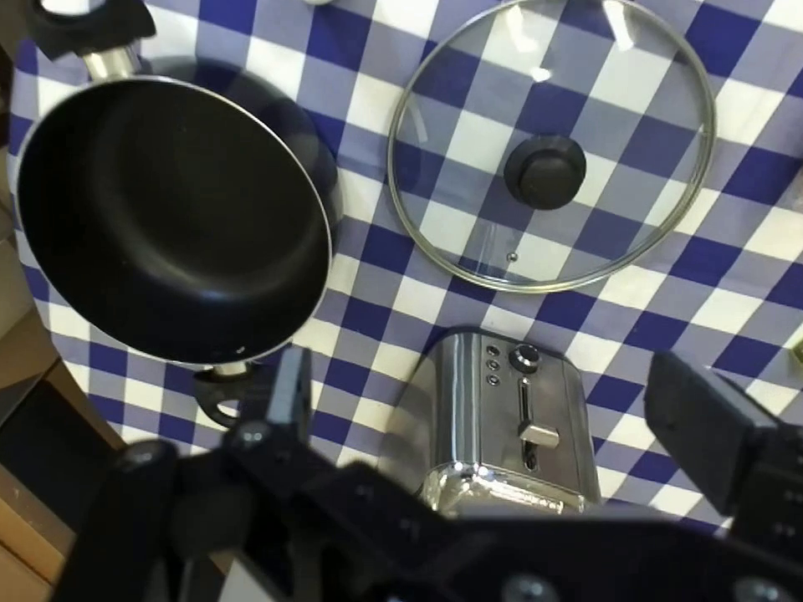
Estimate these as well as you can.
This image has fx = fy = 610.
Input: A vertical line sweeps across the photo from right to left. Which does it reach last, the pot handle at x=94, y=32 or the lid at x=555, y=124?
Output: the pot handle
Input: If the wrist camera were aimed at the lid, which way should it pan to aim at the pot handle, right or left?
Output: left
